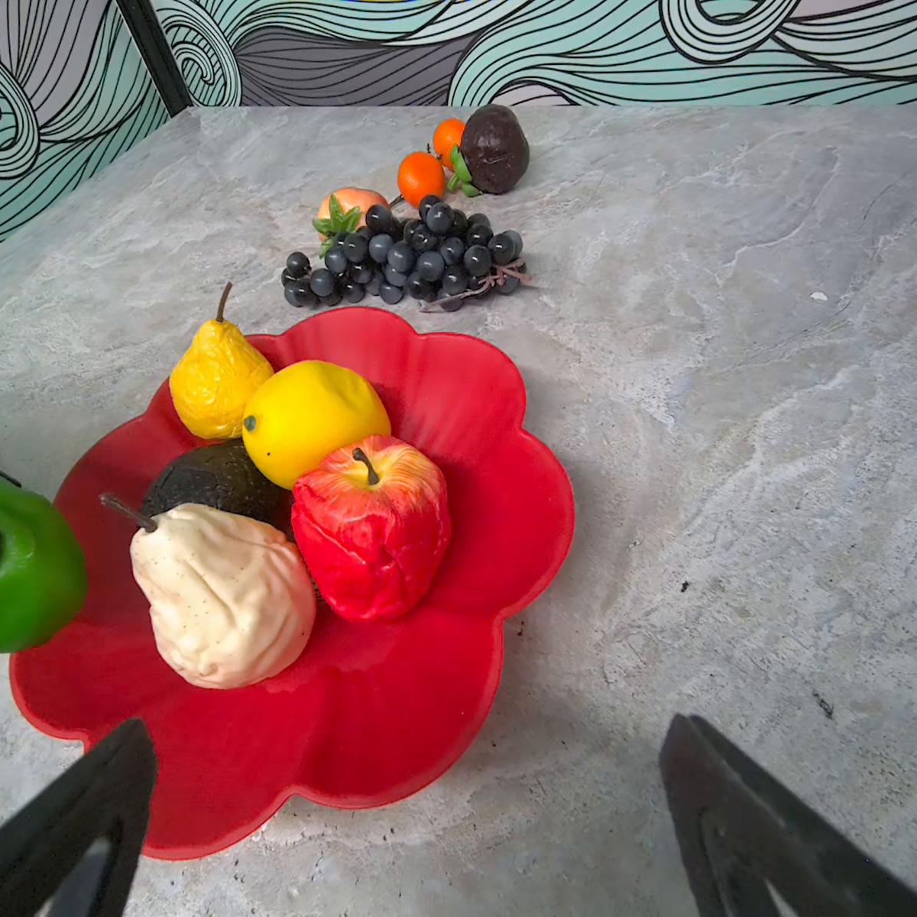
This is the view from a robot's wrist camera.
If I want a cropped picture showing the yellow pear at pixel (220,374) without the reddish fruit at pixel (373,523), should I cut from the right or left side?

right

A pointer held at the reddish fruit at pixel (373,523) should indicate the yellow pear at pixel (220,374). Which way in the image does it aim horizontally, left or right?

left

